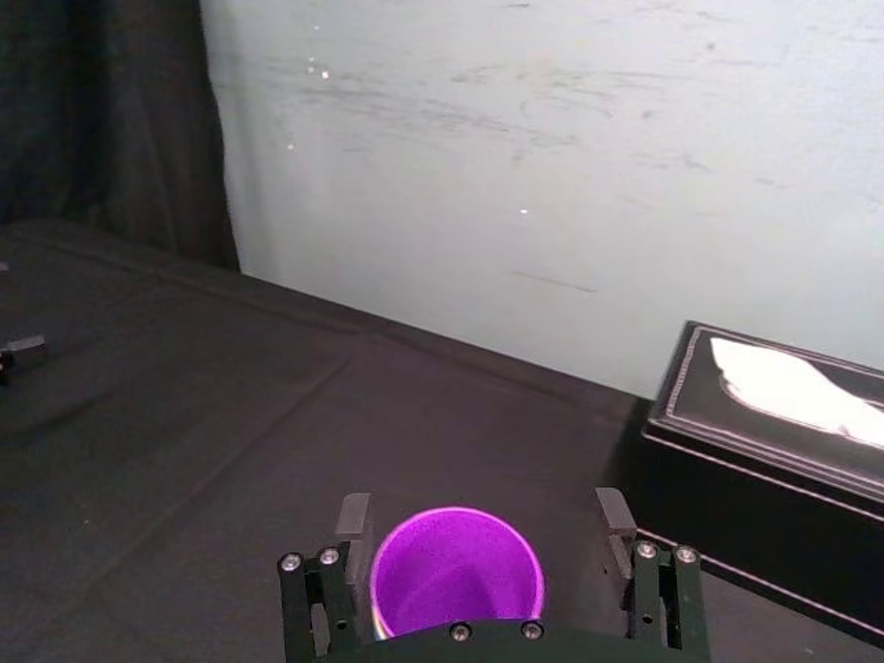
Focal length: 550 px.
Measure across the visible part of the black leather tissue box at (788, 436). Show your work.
Physical size ≈ 14.7 cm
Endpoints: (750, 585), (810, 352)
Apparent size = √((810 − 750)² + (585 − 352)²) = 241 px
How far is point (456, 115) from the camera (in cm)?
69.1
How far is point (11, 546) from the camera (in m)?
0.325
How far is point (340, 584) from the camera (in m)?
0.145
